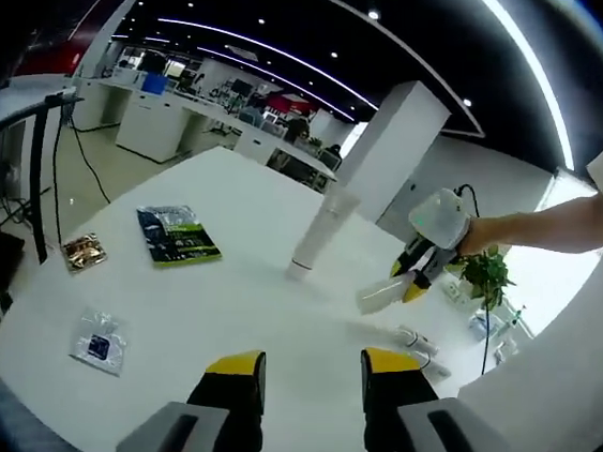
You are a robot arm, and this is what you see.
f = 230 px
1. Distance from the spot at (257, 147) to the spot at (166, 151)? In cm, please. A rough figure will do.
That's roughly 113 cm.
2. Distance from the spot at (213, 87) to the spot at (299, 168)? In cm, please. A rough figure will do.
That's roughly 408 cm.
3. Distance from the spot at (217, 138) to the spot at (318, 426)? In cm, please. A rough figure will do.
That's roughly 556 cm.
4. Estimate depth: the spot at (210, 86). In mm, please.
It's 5045 mm away.
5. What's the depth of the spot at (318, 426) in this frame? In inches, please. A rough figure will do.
About 7 in from the camera.
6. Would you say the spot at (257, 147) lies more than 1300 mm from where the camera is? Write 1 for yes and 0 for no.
1
